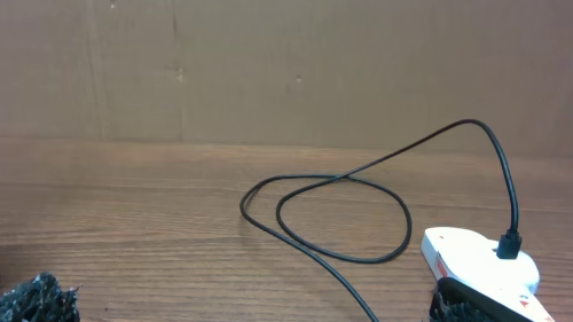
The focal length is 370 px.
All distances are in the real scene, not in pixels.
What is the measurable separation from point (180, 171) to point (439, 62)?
1.372 ft

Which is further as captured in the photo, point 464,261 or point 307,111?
point 307,111

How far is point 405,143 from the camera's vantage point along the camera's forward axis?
63.5cm

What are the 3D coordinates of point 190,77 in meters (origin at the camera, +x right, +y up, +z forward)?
(-0.155, 0.135, 0.586)

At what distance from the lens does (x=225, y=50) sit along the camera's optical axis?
56.9cm

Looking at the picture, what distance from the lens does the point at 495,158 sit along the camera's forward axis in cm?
62.7

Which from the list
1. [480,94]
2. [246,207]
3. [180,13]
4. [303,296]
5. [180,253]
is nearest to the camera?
[303,296]

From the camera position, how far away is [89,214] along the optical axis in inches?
16.79

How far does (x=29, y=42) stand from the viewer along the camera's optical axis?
0.559 meters

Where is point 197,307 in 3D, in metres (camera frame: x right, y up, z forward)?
(-0.078, -0.128, 0.318)

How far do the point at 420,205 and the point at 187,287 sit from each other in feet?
0.997

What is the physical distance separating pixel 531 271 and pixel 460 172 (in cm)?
26.5

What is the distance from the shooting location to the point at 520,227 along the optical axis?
45.5cm

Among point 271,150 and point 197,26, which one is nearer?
point 197,26

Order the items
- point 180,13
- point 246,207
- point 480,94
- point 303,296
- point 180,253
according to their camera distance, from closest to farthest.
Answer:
point 303,296
point 180,253
point 246,207
point 180,13
point 480,94

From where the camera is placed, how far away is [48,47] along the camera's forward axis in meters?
0.563

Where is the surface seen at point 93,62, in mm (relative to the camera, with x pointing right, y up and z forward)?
(-313, 160, 575)

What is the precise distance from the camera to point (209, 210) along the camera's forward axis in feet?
1.479

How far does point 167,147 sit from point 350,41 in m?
0.334

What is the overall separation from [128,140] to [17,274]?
13.09 inches

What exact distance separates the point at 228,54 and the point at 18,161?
0.368 metres

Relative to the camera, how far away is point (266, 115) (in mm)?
615

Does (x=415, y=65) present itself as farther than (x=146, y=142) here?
No
